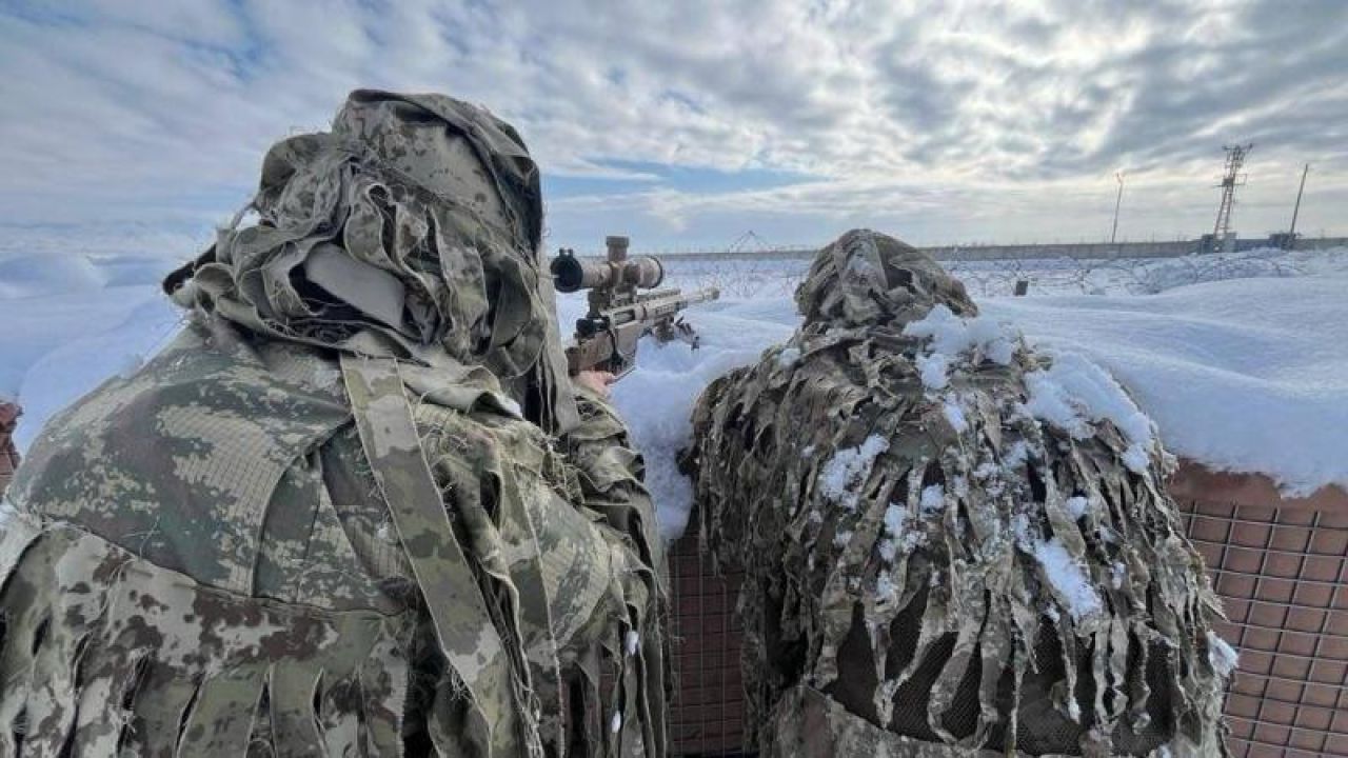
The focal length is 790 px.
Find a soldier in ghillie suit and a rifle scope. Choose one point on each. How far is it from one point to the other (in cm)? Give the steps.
Soldier in ghillie suit: pixel (951, 534), depth ~ 85.3 cm
Rifle scope: pixel (606, 272), depth ~ 167.8 cm
Offset in the image plane ~ 59.5 cm
Depth offset = 167.8 - 85.3 = 82.5 cm
Total distance = sqrt(offset in the image plane**2 + depth offset**2) = sqrt(59.5**2 + 82.5**2) = 101.7 cm
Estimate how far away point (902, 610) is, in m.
0.855
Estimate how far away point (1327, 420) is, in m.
1.065
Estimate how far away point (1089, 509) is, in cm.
85.6
